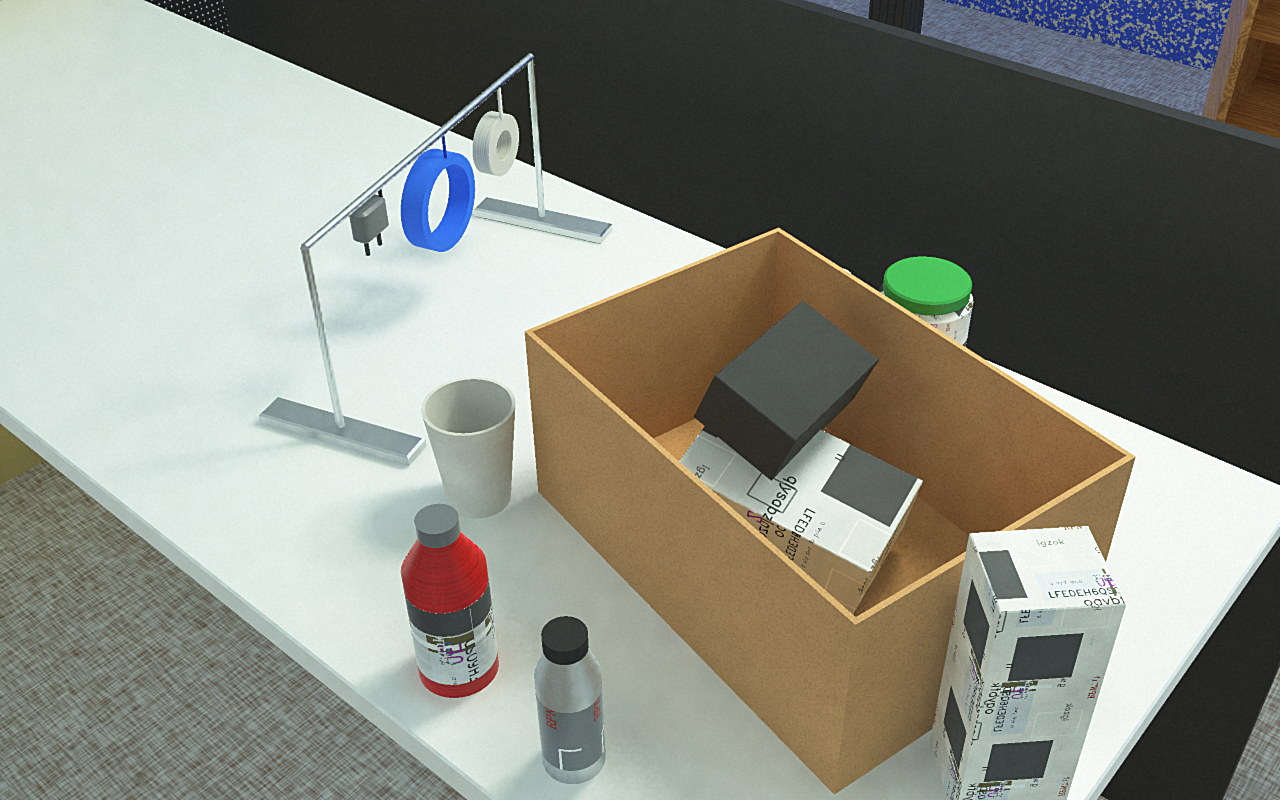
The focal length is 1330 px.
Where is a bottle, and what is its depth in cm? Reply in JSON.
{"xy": [569, 703], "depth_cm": 86.0}
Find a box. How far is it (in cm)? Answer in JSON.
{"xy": [1024, 663], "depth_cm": 78.7}
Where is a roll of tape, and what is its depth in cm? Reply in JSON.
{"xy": [421, 194], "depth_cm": 124.7}
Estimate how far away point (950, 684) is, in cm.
87.3
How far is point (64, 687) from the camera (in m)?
2.030
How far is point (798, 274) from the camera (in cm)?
115.3
